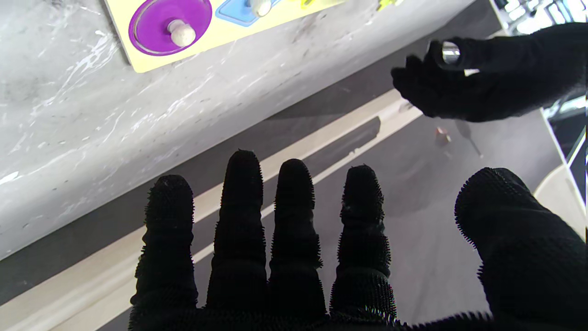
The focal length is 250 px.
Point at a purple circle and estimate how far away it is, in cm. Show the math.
Location: (158, 38)
Edge pixels: (129, 28), (207, 28)
Size in pixels = 207 − 129 = 78 px
Actual size ≈ 4.6 cm
Distance = focal length × actual size / size in pixels = 250 × 4.6 / 78 = 14.7 cm
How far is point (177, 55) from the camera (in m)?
0.17
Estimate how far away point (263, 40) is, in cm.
22.8
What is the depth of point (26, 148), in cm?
17.3
